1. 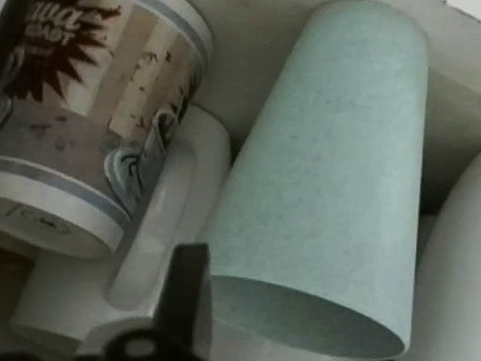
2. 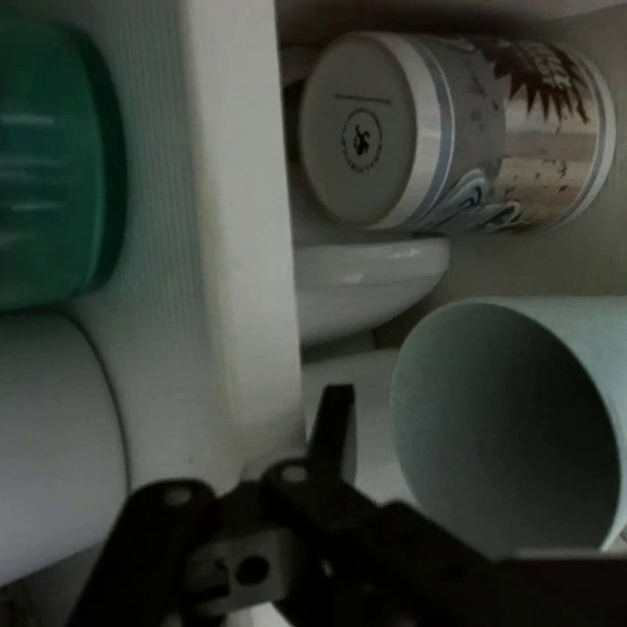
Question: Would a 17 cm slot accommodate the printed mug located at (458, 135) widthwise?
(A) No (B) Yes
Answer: B

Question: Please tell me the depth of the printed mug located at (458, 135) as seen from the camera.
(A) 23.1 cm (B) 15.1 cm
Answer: A

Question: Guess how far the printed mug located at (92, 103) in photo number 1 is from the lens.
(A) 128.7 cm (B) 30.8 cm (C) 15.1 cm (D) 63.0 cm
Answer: B

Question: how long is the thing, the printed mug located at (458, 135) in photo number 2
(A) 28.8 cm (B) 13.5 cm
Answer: B

